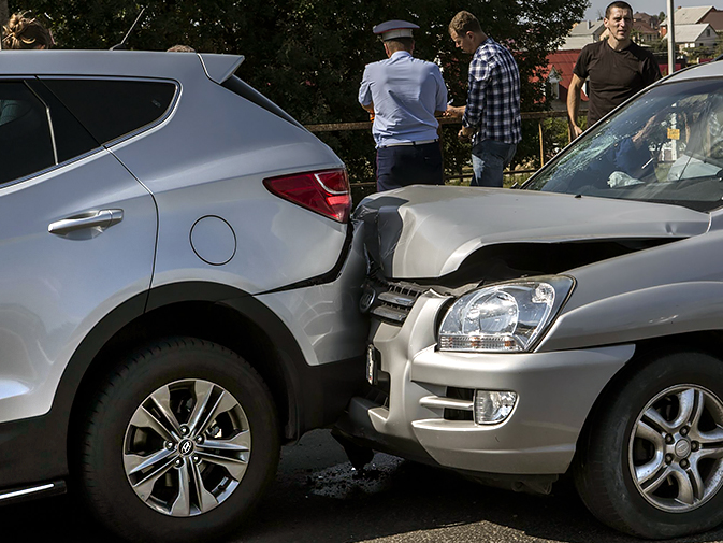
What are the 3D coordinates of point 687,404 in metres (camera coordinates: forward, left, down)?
(3.83, -1.12, 0.46)

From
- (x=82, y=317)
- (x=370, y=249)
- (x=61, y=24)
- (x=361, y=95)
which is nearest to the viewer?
(x=82, y=317)

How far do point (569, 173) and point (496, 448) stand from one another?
187 centimetres

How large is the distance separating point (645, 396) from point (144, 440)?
169 centimetres

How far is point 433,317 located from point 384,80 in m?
4.39

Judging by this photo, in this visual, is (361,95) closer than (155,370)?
No

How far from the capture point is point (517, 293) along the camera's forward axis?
3.75 m

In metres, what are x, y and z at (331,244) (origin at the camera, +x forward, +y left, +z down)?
(4.19, 0.11, -0.10)

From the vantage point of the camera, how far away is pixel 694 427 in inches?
152

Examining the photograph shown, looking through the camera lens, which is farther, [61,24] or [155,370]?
[61,24]

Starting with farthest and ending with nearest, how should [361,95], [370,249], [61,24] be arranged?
[61,24] → [361,95] → [370,249]

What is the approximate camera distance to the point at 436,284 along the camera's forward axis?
4.05m

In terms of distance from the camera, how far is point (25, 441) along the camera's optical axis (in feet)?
12.0

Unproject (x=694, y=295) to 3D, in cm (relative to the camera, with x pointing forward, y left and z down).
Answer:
(380, -114, 8)

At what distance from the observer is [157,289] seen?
12.5 ft

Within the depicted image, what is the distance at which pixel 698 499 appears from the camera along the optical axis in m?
3.89

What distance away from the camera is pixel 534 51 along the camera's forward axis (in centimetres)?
3677

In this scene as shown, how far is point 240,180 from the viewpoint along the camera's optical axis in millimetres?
4025

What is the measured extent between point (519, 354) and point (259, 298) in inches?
37.6

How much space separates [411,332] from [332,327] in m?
0.39

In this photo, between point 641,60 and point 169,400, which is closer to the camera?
point 169,400

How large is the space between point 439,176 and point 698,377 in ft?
15.3

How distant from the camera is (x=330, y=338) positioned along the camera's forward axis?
416 cm
